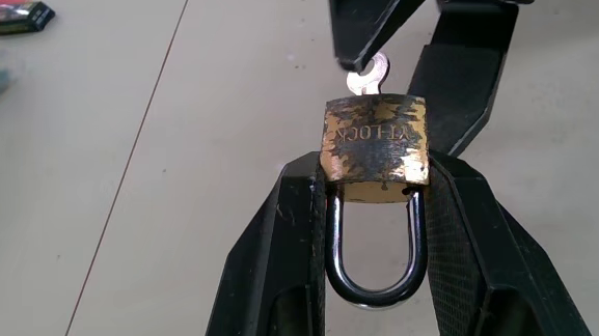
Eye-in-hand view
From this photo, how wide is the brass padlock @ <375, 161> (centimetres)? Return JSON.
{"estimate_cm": 2.2}
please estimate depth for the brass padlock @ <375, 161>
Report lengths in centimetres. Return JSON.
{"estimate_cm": 9.0}
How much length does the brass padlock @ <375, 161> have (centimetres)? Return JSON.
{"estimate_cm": 5.4}
